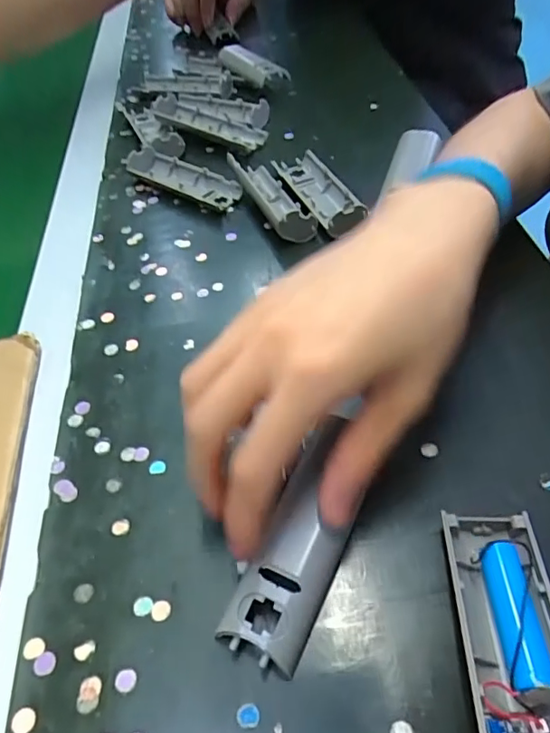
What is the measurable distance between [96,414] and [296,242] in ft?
0.579

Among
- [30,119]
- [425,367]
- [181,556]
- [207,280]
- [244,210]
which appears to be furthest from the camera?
[30,119]

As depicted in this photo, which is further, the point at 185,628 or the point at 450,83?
the point at 450,83

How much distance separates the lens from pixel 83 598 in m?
0.219

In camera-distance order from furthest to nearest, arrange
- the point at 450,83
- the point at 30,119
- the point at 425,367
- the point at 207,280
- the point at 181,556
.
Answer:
the point at 30,119 → the point at 450,83 → the point at 207,280 → the point at 181,556 → the point at 425,367

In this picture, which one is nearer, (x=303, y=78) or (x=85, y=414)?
(x=85, y=414)

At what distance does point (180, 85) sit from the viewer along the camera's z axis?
530 mm

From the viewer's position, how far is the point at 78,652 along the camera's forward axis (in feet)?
0.673

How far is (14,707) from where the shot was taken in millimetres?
195

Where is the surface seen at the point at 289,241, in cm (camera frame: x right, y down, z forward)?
(1.0, -8.7, 35.3)

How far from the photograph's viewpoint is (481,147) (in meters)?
0.291

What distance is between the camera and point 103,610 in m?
0.215

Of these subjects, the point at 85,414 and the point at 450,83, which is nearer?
the point at 85,414

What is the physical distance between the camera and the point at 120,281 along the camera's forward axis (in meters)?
0.352

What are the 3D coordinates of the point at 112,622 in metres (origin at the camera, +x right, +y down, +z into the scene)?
(-0.068, 0.106, 0.212)

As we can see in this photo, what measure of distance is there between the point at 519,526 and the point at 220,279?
0.744ft

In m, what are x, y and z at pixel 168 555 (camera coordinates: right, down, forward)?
(-0.047, 0.084, 0.227)

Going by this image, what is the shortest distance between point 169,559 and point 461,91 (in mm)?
800

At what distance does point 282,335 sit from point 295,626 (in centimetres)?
11.1

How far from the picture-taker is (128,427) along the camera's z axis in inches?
10.80

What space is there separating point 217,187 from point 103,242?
0.098 m

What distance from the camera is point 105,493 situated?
0.249 m

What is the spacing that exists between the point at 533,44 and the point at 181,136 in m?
0.668
